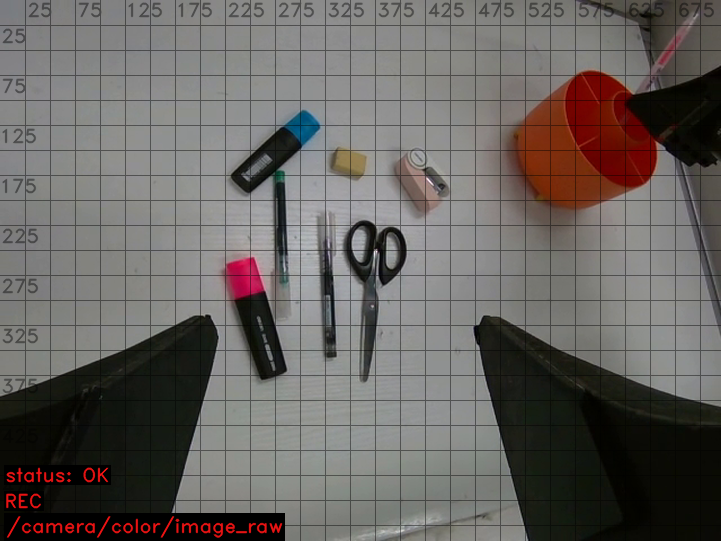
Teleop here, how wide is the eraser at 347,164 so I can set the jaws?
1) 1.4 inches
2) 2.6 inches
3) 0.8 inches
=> 1) 1.4 inches
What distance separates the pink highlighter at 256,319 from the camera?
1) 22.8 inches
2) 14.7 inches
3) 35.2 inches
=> 2) 14.7 inches
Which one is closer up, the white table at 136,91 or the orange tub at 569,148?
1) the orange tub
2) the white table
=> 2) the white table
